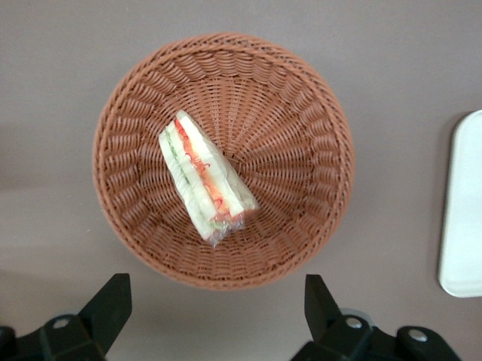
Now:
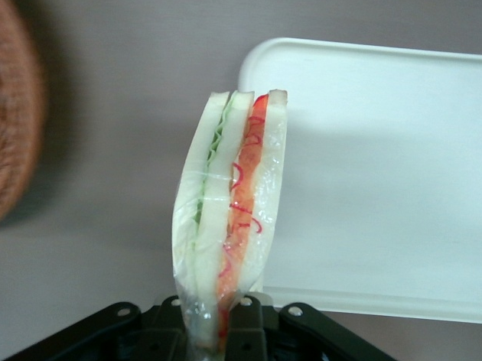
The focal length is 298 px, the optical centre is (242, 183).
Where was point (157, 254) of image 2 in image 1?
[382, 269]
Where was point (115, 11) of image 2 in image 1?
[365, 108]
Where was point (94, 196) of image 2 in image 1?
[340, 233]
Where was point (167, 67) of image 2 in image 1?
[398, 137]
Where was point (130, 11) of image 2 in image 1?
[375, 106]
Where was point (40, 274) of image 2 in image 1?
[292, 300]
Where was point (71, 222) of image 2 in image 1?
[321, 255]
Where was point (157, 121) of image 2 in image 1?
[389, 173]
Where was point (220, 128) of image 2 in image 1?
out of view
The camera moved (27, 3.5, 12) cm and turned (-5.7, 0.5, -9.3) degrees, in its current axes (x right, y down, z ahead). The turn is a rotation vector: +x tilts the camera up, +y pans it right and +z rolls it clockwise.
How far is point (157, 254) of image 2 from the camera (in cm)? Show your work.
Same point in image 1: (382, 269)
Lens distortion: small
With the camera's turn undone = (382, 269) rotated by (5.7, -0.5, 9.3) degrees = (362, 258)
Parallax in x = 362 − 157 = 205 px
Pixels from centre = 362 − 242 = 120 px
Depth = (focal length × move right − pixels from centre × move ahead) ÷ parallax = (298 × 27 − 120 × 12) ÷ 205 = (8046 − 1440) ÷ 205 = 6606 ÷ 205 = 32.2 cm
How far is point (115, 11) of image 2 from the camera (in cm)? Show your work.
Same point in image 1: (365, 108)
Lens distortion: small
With the camera's turn undone = (365, 108) rotated by (5.7, -0.5, 9.3) degrees = (378, 98)
Parallax in x = 378 − 115 = 263 px
Pixels from centre = 378 − 242 = 136 px
Depth = (focal length × move right − pixels from centre × move ahead) ÷ parallax = (298 × 27 − 136 × 12) ÷ 263 = (8046 − 1632) ÷ 263 = 6414 ÷ 263 = 24.4 cm
